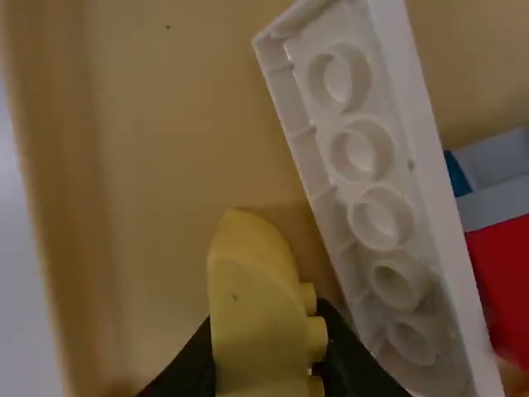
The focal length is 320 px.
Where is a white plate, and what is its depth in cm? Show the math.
Pixel: (440, 208)
Edge pixels: (315, 220), (451, 185)
Span in pixels = √((451 - 315)² + (220 - 185)²) = 140 px
True span ≈ 3.0 cm
Distance from the camera = focal length · true span / span in pixels = 320 · 3.0 / 140 = 6.9 cm
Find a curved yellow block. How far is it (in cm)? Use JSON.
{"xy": [253, 323], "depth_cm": 6.4}
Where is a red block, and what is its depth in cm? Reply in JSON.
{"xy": [507, 282], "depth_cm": 7.1}
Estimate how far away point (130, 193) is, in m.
0.093
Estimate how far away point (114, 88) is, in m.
0.086
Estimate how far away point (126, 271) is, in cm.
9.9
